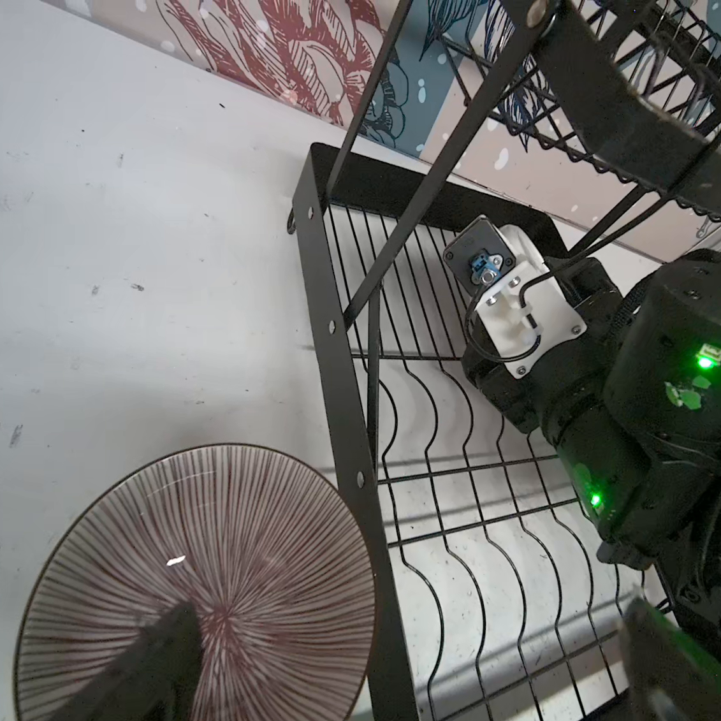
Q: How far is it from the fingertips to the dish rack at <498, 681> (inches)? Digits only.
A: 9.0
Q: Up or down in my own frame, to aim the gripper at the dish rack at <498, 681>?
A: down
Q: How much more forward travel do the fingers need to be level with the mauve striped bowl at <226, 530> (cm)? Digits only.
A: 8.6
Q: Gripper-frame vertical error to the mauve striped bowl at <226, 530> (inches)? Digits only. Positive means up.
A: -2.4
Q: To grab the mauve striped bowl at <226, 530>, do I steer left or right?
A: left
